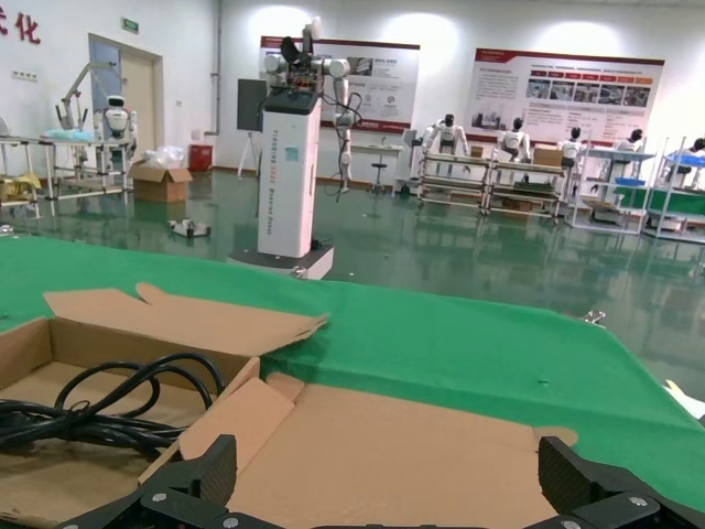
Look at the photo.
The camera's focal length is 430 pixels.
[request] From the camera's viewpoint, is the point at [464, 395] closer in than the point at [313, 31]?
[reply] yes
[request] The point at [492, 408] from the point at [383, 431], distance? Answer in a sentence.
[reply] The direct distance between the point at [492, 408] and the point at [383, 431] works out to 13.6 cm.
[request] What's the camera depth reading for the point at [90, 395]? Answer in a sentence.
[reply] The image puts the point at [90, 395] at a depth of 43.2 cm.
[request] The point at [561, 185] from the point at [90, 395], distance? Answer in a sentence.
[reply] The estimated distance from the point at [90, 395] to the point at [561, 185] is 633.9 cm.
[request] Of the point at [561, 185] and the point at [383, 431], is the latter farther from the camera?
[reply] no
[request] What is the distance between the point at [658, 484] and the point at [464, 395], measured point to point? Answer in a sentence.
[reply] The distance separating the point at [658, 484] and the point at [464, 395] is roughly 18.7 cm.
